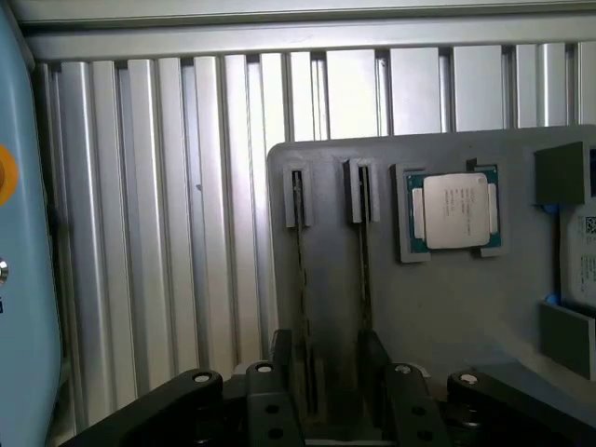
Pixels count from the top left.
**How far does the camera sit from the grey tray at x=447, y=307? Report lengths in m. No need to be exact. Leave out the unit.**
0.22

**How far does the camera sit from the processor chip at x=454, y=209? Report lengths in m. No need to be exact. Leave out the unit.**
0.21

**How far does the camera sit from point x=203, y=235? Report lengths in m. No need to be exact. Leave out the unit.**
0.23

**How far does the camera sit from point x=529, y=349? Report lengths in m. No need to be exact. Leave out the unit.**
0.23

**How far does the camera sit from point x=92, y=345? Report lengths in m. No need to be exact. Leave out the unit.**
0.23

**How far does the camera sit from point x=25, y=321? Report lengths in m. No need to be exact. Leave out the unit.**
0.19

**Distance from point x=112, y=24 to the processor chip at x=454, y=209? Report lengths in m. No need to be exact. Leave out the unit.**
0.24

**If I'm looking through this camera, how far away is point x=112, y=24? Report lengths in m. No need to be exact. Leave out the unit.**
0.22

